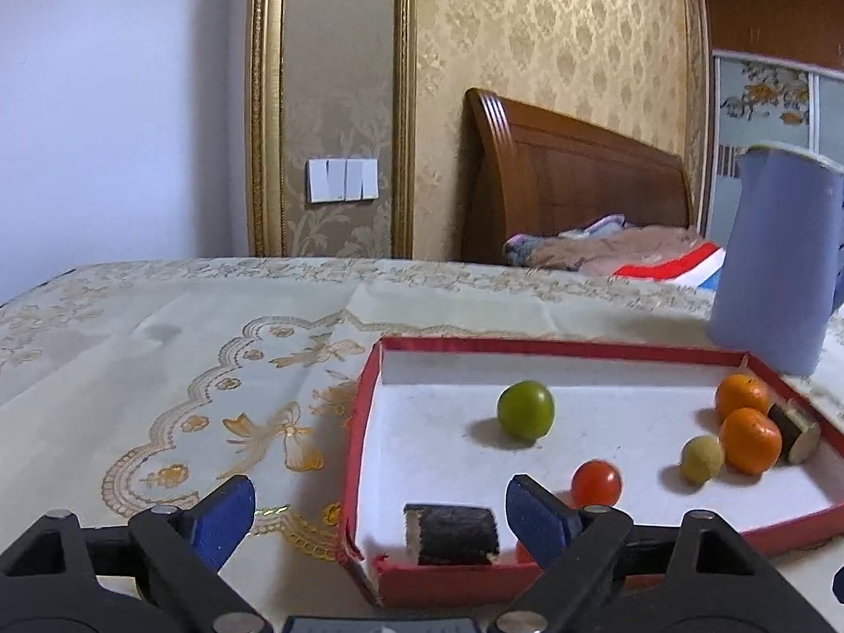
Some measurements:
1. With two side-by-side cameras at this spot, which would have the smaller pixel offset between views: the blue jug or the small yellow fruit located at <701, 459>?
the blue jug
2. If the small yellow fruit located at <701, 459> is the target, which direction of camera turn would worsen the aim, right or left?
left
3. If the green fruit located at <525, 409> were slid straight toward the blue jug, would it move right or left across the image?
right
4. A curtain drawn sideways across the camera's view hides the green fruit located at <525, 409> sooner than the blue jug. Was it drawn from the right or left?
left
